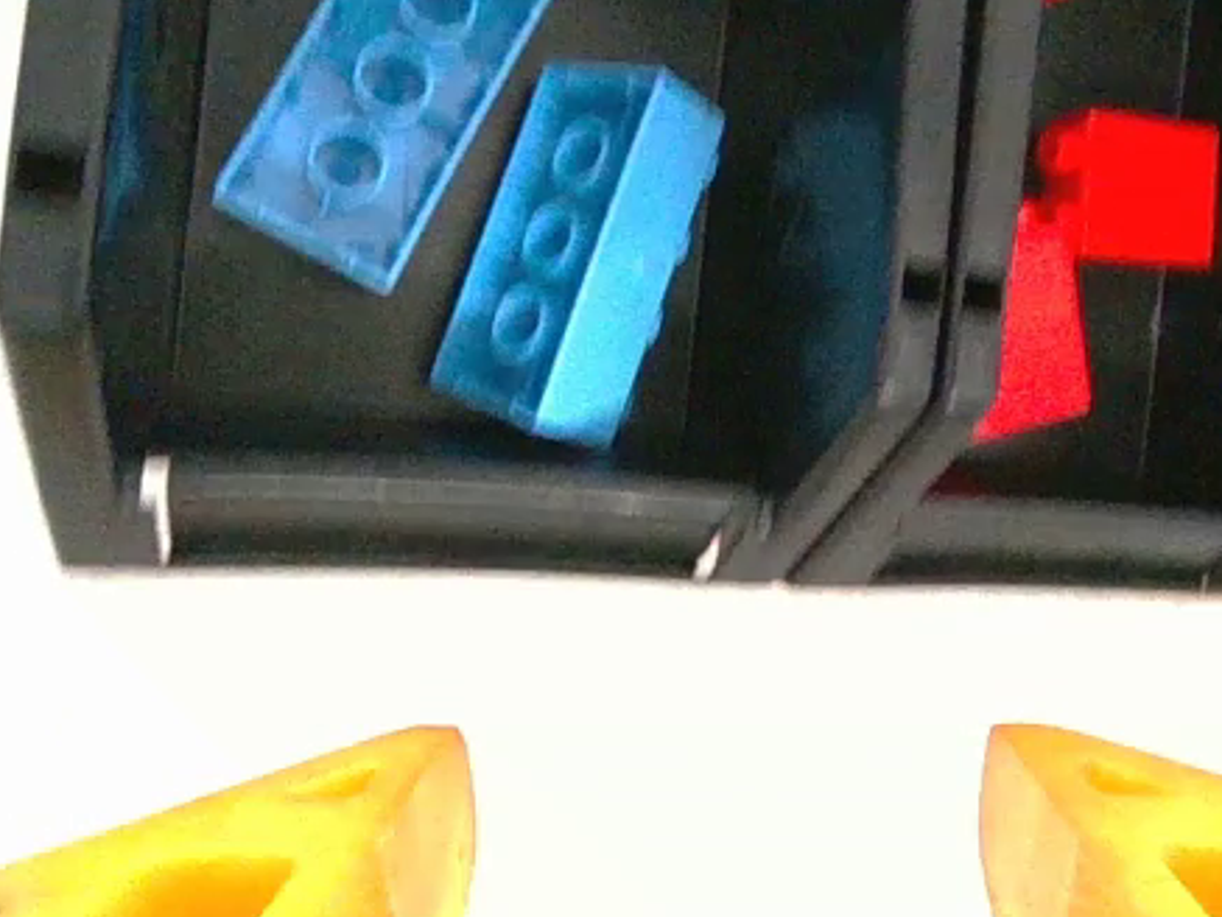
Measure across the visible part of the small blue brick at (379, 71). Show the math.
True size ≈ 3.1 cm
Edges: (305, 31), (477, 124)
Apparent size = √((477 − 305)² + (124 − 31)²) = 196 px
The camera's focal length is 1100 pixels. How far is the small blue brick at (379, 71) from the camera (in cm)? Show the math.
Distance = focal length × true size ÷ apparent size = 1100 × 3.1 ÷ 196 = 17.4 cm
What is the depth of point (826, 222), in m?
0.178
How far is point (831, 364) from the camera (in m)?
0.172
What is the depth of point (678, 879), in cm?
23.7
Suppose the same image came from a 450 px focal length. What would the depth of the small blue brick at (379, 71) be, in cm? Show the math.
Distance = focal length × true size ÷ apparent size = 450 × 3.1 ÷ 196 = 7.1 cm
